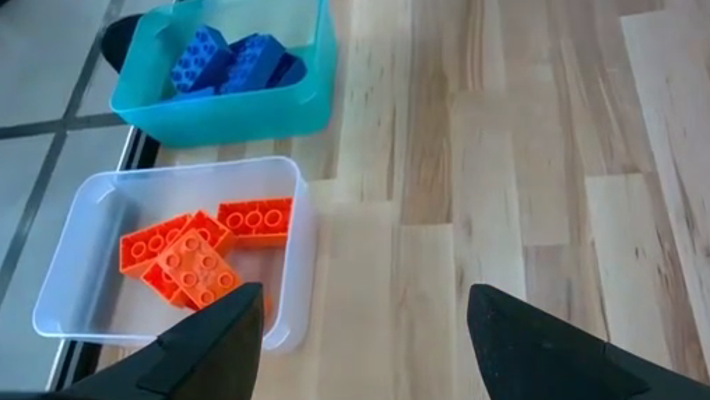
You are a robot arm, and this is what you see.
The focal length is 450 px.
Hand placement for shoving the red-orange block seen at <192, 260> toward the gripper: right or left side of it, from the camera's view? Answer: left
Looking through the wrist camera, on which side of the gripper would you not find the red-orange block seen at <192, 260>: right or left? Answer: right
